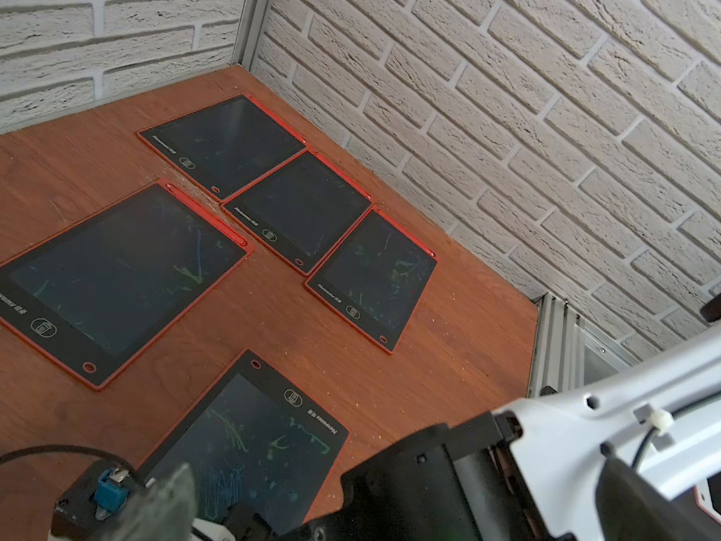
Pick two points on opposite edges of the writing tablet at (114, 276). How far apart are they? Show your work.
Actual size: about 14.5 cm
Opposite edges: (69, 227), (163, 330)
Size in the image = sqrt((163 - 69)^2 + (330 - 227)^2) = 139 px
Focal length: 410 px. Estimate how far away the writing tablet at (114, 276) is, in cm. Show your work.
Distance from the camera = focal length * actual size / size in the image = 410 * 14.5 / 139 = 42.8 cm
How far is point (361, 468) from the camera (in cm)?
19.8
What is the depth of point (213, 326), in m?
0.435
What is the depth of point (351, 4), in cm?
65.1
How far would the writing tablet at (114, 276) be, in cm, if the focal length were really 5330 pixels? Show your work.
Distance from the camera = focal length * actual size / size in the image = 5330 * 14.5 / 139 = 556.0 cm
